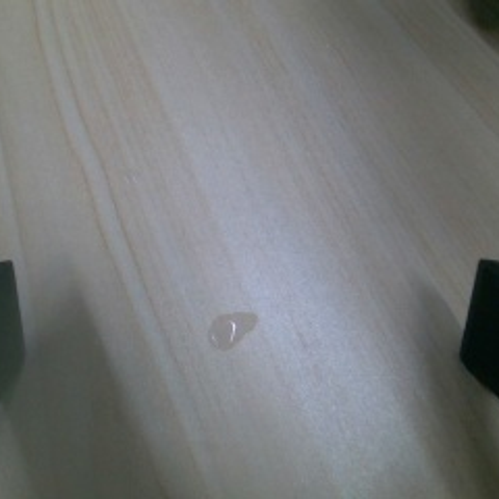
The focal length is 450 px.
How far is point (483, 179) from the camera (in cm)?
11.7
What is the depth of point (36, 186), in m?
0.117
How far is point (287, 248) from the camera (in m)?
0.108
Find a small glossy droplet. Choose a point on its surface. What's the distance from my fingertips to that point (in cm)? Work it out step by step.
Where the fingertips would meet: at (236, 275), depth ≈ 11.2 cm
Small glossy droplet: at (233, 325), depth ≈ 10.0 cm
Ahead = object depth − fingertip depth = 10.0 − 11.2 = -1.2 cm
Right of the fingertips ≈ -0.2 cm
Down from the fingertips ≈ 1.0 cm
Straight-line distance = √(ahead² + right² + down²) = √((-1.2)² + (-0.2)² + 1.0²) = 1.6 cm
